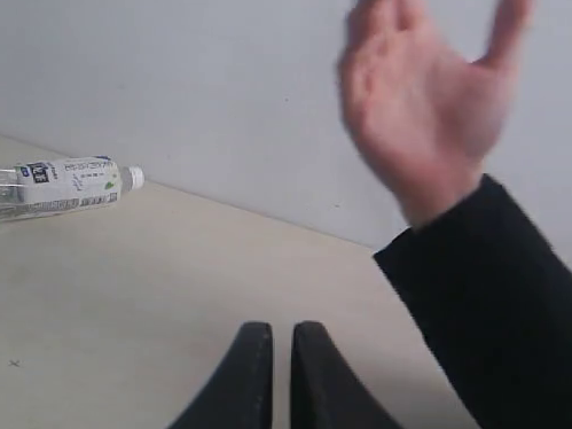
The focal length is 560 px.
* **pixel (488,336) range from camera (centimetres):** 31.5
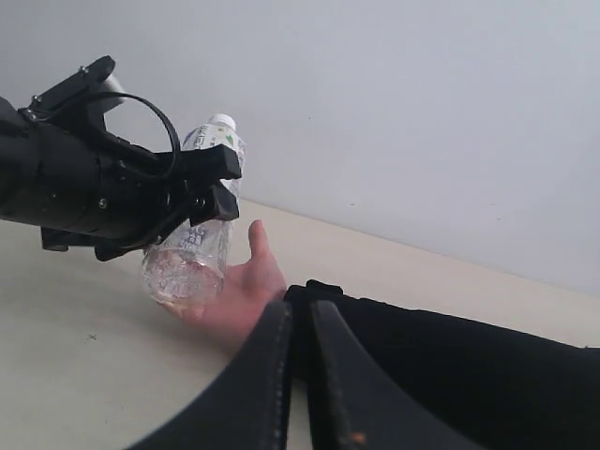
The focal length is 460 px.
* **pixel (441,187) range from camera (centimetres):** 66.9
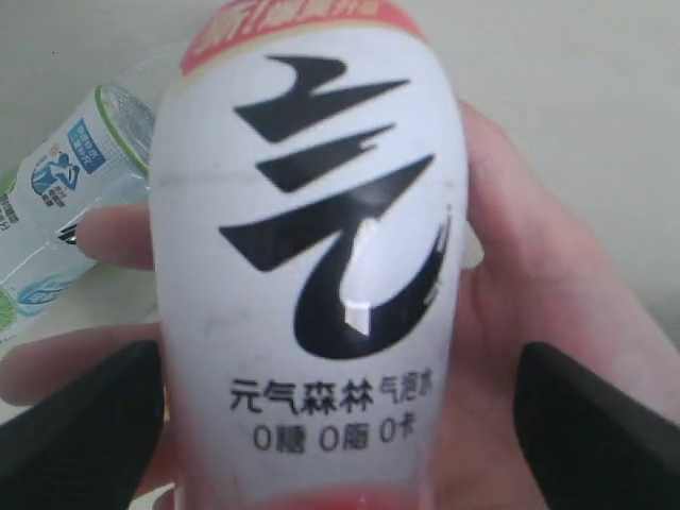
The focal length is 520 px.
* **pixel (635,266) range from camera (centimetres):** 26.4
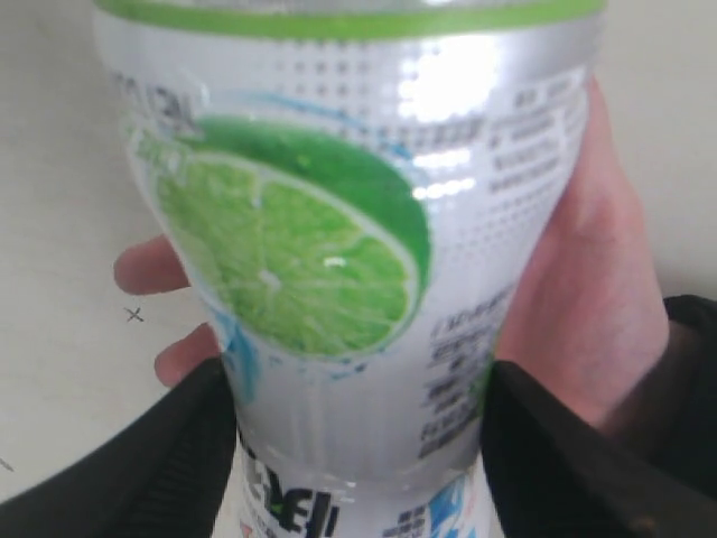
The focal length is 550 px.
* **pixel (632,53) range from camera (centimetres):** 22.9
